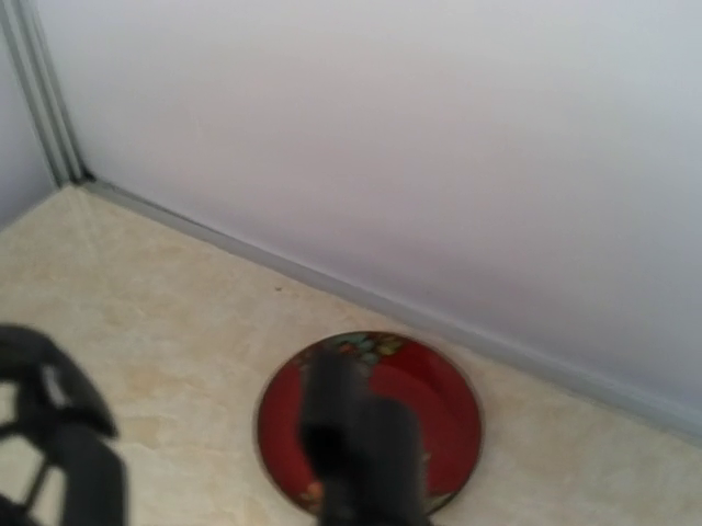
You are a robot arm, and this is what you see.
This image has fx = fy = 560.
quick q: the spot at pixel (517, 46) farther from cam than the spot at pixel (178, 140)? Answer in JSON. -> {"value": false}
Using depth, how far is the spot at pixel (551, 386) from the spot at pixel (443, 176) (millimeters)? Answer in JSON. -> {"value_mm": 186}
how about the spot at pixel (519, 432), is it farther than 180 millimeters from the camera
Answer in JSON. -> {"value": true}
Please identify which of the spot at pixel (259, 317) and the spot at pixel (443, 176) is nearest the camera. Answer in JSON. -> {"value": "spot at pixel (443, 176)"}
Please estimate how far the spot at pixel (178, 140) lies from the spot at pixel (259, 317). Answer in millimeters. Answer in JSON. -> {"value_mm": 202}
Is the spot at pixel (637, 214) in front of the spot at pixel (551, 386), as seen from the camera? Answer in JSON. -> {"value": true}
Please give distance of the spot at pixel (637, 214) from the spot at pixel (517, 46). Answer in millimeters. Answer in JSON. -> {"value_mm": 133}
